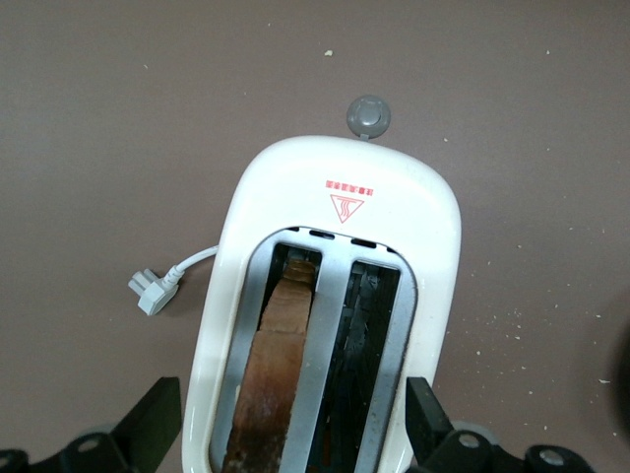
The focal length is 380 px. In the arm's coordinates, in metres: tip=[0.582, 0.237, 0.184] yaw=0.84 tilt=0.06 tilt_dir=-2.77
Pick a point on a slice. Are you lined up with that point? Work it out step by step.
Slice: at (281, 366)
Where the gripper would land: (294, 385)
Gap right in the image ≈ -0.001 m
Gap up in the image ≈ 0.021 m
Image right, in the arm's axes = (cos(yaw), sin(yaw)) = (cos(0.84), sin(0.84)) = (0.667, 0.745)
Image up, in the arm's axes = (-sin(yaw), cos(yaw)) = (-0.745, 0.667)
Move = gap right * image right + gap up * image up = -0.001 * (0.667, 0.745) + 0.021 * (-0.745, 0.667) = (-0.016, 0.013) m
Target = tip + move = (0.582, 0.237) + (-0.016, 0.013) = (0.566, 0.250) m
Length of the move = sqrt((-0.016)^2 + 0.013^2) = 0.021 m
Lined up (within 0.02 m)? 0.021 >= 0.02, so no
